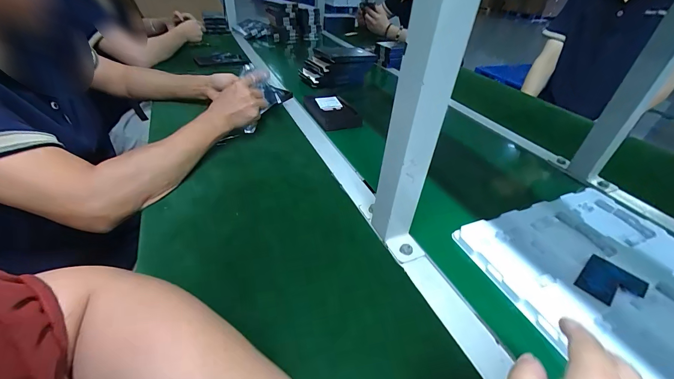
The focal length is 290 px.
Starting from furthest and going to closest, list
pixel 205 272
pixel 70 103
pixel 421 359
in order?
pixel 70 103 → pixel 205 272 → pixel 421 359

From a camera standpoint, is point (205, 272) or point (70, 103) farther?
point (70, 103)

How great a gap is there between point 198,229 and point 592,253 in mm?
541

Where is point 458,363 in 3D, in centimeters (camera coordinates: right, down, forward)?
(12.0, 17.1, 28.8)

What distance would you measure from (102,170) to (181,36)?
0.922 meters

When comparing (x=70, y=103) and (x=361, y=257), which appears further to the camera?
(x=70, y=103)

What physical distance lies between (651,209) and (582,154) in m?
0.139

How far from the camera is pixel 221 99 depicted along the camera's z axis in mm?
533

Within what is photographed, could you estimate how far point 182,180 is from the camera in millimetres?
467

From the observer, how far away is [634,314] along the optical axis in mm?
333

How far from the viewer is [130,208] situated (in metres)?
0.402

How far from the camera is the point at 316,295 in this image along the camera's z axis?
33.1cm

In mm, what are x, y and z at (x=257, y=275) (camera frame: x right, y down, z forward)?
(-95, 103, 349)

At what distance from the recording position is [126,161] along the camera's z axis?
1.326 feet

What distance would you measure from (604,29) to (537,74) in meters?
0.240

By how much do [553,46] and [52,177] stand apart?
1561mm

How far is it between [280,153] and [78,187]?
301 mm

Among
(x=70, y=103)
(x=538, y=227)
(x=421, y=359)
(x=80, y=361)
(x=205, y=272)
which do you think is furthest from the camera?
(x=70, y=103)

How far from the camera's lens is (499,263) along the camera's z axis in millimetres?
378

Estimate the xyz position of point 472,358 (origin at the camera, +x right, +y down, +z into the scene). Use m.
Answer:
(0.135, 0.170, 0.293)

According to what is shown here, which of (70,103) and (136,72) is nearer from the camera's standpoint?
(70,103)

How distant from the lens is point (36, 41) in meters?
0.472

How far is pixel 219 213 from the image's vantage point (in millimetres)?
428
